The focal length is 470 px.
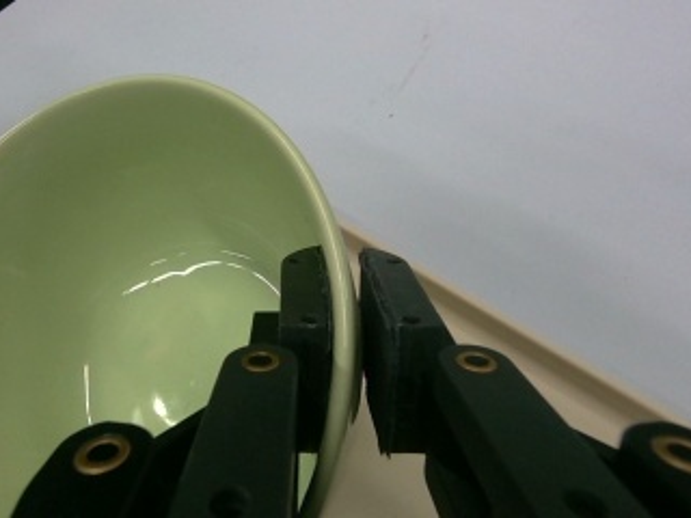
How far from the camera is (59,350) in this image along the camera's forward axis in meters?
0.122

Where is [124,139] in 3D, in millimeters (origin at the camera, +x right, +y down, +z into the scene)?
(-51, -28, 104)

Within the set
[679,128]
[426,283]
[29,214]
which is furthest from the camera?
[679,128]

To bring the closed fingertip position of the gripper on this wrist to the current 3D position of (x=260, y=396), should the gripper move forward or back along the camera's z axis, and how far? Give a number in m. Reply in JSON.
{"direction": "back", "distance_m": 0.056}

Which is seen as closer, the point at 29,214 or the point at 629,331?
the point at 29,214

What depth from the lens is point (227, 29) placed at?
0.304 m

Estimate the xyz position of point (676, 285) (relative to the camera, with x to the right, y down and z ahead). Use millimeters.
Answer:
(118, 10, 180)

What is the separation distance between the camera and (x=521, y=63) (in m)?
0.246

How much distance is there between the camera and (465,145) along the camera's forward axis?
225 mm

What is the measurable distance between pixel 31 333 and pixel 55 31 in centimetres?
33.3

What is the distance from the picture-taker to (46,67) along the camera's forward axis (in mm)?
319

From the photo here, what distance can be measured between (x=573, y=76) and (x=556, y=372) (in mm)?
150

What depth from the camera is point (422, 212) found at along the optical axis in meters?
0.211

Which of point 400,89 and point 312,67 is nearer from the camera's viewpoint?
point 400,89

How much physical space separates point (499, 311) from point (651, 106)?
4.82 inches

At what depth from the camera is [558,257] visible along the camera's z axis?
19.1 centimetres

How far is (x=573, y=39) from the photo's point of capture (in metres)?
0.248

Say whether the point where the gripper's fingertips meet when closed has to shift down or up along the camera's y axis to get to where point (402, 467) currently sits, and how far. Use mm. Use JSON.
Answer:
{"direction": "down", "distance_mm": 62}

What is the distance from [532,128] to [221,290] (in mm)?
167

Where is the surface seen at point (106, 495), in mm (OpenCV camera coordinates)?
(-25, 25, 47)

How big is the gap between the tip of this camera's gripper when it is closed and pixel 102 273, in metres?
0.070

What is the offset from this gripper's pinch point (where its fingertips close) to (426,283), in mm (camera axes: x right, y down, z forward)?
(33, 1, 73)

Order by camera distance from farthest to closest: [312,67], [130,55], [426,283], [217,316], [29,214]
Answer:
[130,55] → [312,67] → [426,283] → [217,316] → [29,214]

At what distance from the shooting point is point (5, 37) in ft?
1.151

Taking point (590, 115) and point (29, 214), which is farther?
point (590, 115)

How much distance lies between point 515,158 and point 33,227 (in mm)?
191

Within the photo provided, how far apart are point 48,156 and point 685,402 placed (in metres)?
0.199
